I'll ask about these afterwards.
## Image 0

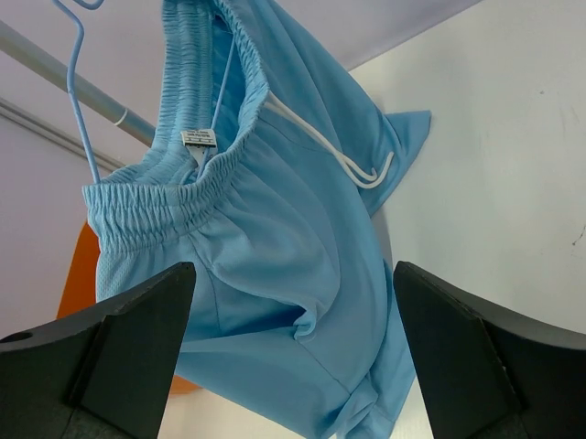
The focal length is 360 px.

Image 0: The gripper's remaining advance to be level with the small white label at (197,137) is 16.1cm.
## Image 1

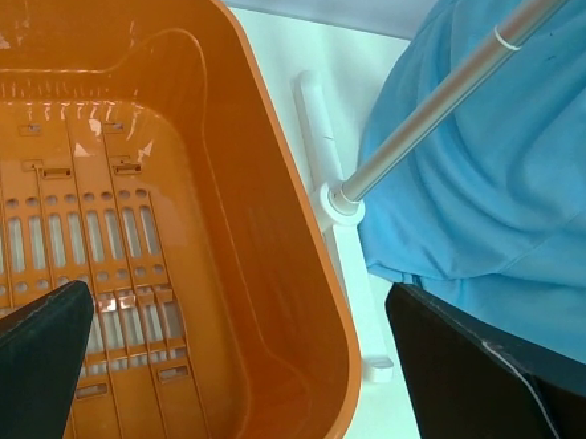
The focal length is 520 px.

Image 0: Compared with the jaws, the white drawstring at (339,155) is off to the right.
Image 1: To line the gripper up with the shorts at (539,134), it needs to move 24.2cm to the right.
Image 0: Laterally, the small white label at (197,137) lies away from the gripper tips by 7.9cm to the left.
